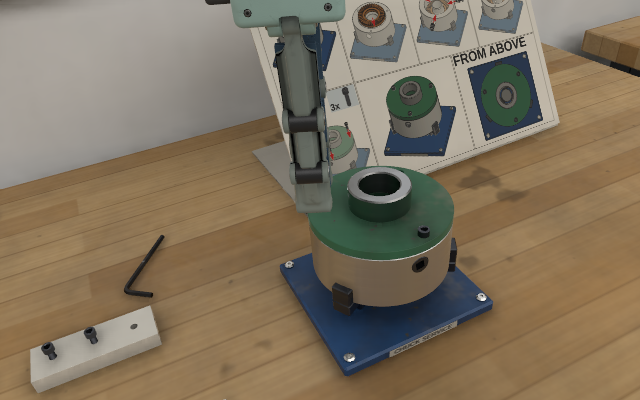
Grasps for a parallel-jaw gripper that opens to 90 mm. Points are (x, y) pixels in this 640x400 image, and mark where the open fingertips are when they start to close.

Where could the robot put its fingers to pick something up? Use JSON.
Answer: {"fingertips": [[69, 328], [107, 376]]}

